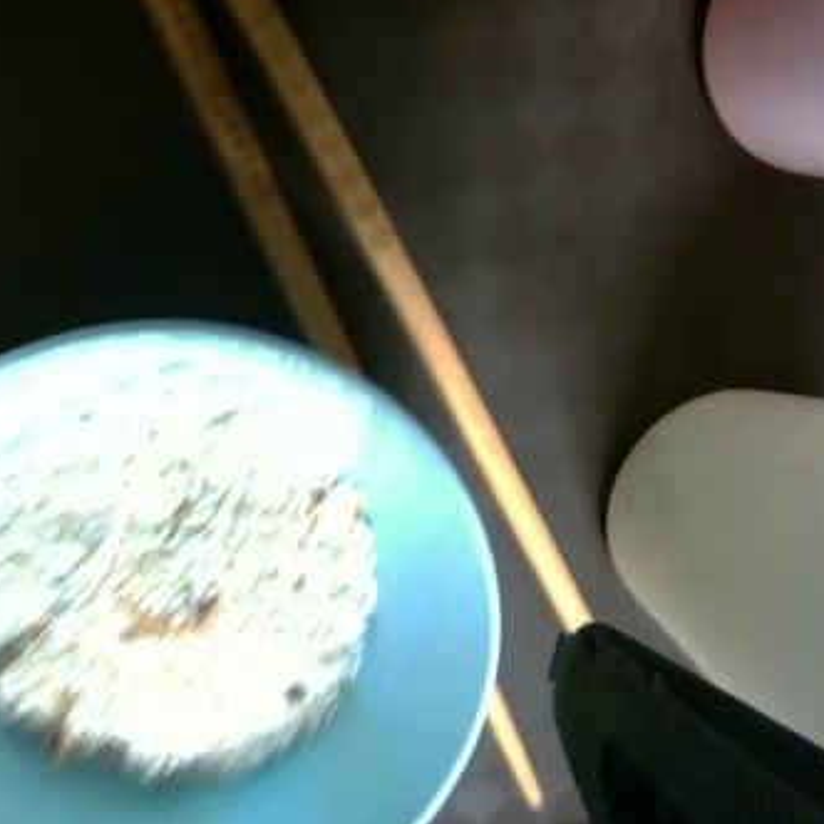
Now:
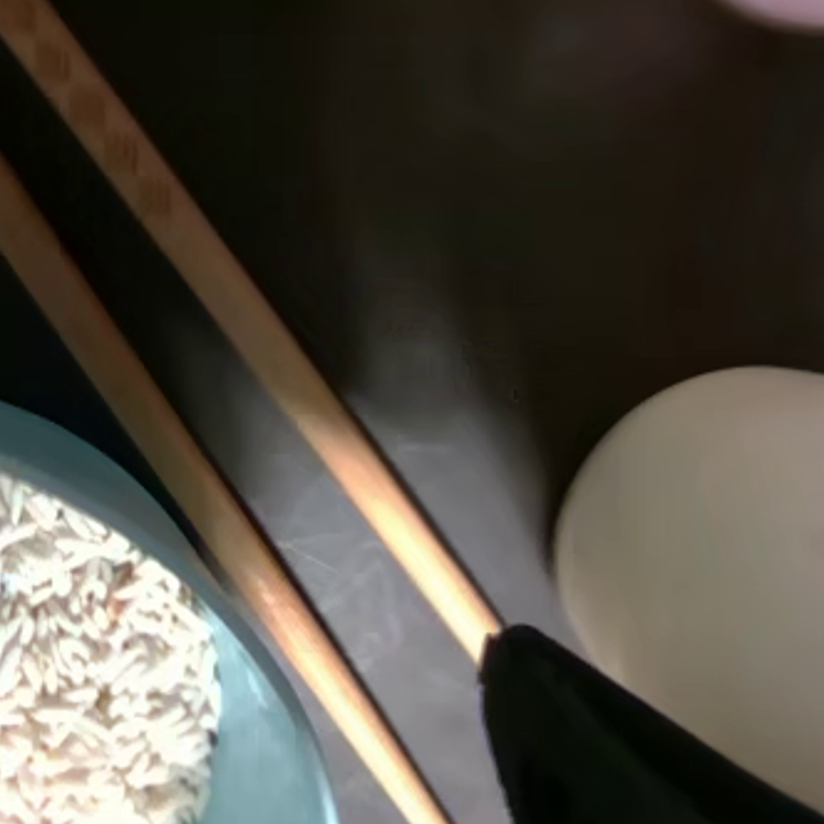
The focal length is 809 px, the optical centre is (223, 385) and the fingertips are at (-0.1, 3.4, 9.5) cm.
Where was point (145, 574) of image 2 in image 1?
[333, 497]
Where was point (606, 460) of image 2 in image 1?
[646, 450]
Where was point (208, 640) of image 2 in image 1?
[372, 548]
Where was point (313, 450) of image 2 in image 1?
[458, 422]
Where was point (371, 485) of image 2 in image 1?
[493, 450]
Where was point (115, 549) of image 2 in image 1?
[316, 481]
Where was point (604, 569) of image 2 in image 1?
[646, 523]
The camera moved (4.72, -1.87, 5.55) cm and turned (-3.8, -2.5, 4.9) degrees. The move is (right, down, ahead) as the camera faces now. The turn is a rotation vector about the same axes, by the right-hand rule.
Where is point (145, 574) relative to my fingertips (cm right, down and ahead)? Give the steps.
Same point in image 1: (333, 497)
Lens distortion: small
Corrected for the turn = (333, 497) rotated by (3.8, 2.5, -4.9) degrees = (375, 432)
Shift in x = 375 - 145 = 230 px
Pixels from centre = 375 - 223 = 152 px
Depth = (focal length * move right - pixels from centre * move ahead) / shift = (809 * 4.72 - 152 * 5.55) / 230 = (3818.48 - 843.6) / 230 = 2974.88 / 230 = 12.9 cm
Right of the camera = (x - centre x) * depth / focal length = (145 - 223) * 12.9 / 809 = -1.2 cm
Down from the camera = (y - centre y) * depth / focal length = (574 - 385) * 12.9 / 809 = 3.0 cm
From the fingertips = (right, down, depth) - fingertips = (-1.2, 3.0, 12.9) - (-0.1, 3.4, 9.5) = (-1.1, -0.4, 3.4) cm
Is that point where the fingertips would close? no
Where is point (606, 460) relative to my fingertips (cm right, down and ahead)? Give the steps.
Same point in image 1: (646, 450)
Lens distortion: small
Corrected for the turn = (646, 450) rotated by (3.8, 2.5, -4.9) degrees = (693, 359)
Shift in y = 359 - 460 = -101 px
Pixels from centre = 359 - 385 = -26 px
Depth = (focal length * move down - pixels from centre * move ahead) / shift = (809 * (-1.87) - (-26) * 5.55) / (-101) = (-1512.83 - (-144.3)) / (-101) = -1368.53 / (-101) = 13.5 cm
Right of the camera = (x - centre x) * depth / focal length = (606 - 223) * 13.5 / 809 = 6.4 cm
Down from the camera = (y - centre y) * depth / focal length = (460 - 385) * 13.5 / 809 = 1.3 cm
From the fingertips = (right, down, depth) - fingertips = (6.4, 1.3, 13.5) - (-0.1, 3.4, 9.5) = (6.5, -2.1, 4.0) cm
Is that point where the fingertips would close? no
